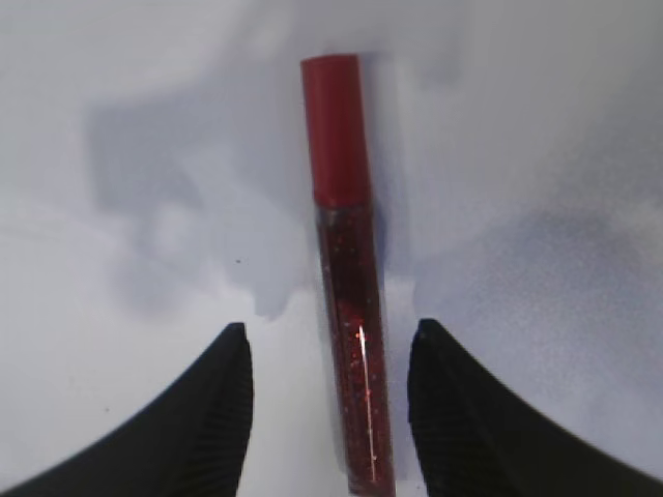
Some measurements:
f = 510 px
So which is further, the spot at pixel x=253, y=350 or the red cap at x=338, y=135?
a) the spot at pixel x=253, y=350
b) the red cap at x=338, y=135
a
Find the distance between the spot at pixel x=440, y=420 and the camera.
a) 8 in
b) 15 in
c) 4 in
c
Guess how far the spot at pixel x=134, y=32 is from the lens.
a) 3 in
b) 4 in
b
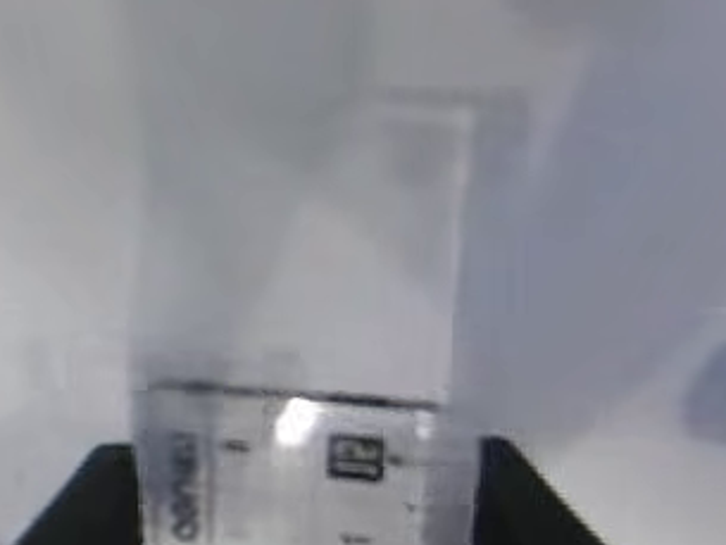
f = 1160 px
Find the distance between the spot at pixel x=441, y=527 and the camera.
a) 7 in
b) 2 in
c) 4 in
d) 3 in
c
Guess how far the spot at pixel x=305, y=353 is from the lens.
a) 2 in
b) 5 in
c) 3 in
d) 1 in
b
